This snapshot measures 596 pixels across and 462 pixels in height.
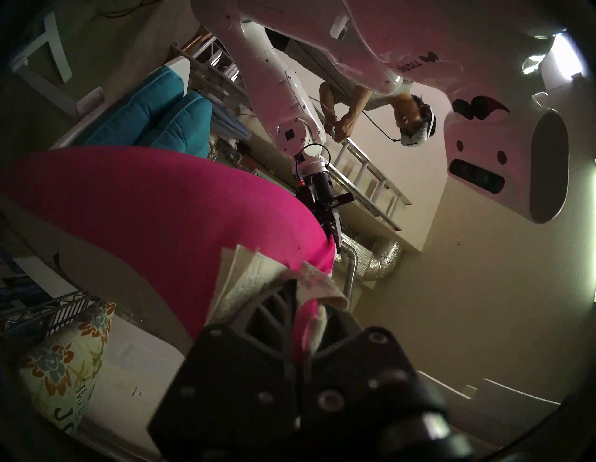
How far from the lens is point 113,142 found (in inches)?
16.74

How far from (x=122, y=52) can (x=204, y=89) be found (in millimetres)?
862

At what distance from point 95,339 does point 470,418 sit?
967 mm

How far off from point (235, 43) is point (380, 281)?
3.032 m

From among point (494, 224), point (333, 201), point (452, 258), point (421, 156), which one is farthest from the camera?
point (421, 156)

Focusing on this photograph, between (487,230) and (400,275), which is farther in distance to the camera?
(400,275)

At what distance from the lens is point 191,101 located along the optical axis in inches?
21.04

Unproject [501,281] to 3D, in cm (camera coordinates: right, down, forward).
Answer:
(170.2, 47.0, 159.1)

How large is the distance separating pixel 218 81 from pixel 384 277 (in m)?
2.862

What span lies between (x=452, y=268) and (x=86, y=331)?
104.33 inches

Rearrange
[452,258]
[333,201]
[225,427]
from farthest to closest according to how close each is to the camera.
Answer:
[452,258], [333,201], [225,427]

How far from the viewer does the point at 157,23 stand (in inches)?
45.40

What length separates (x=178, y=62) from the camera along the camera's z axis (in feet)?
1.871

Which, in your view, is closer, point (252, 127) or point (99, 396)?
point (99, 396)

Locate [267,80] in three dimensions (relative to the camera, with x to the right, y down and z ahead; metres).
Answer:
(-0.054, -0.287, 0.425)

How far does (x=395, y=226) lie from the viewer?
2441mm

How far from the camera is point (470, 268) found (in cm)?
193.2

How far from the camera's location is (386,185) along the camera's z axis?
2.460m

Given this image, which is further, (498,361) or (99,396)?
(498,361)

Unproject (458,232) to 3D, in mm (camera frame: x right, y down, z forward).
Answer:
(1763, 80, 2277)

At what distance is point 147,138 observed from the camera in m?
0.472

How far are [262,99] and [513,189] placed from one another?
0.441m

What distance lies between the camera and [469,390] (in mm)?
577
